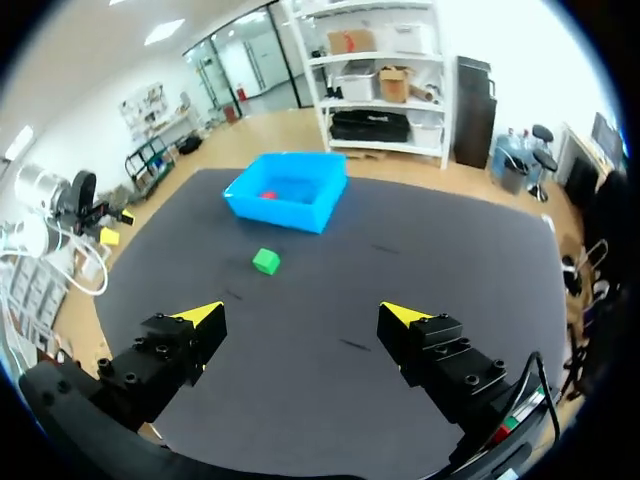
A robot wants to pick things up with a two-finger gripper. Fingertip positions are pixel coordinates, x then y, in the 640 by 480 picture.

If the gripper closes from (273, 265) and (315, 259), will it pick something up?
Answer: No

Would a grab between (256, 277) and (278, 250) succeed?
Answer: Yes

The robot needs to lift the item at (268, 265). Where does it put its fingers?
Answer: [[249, 265], [288, 260]]

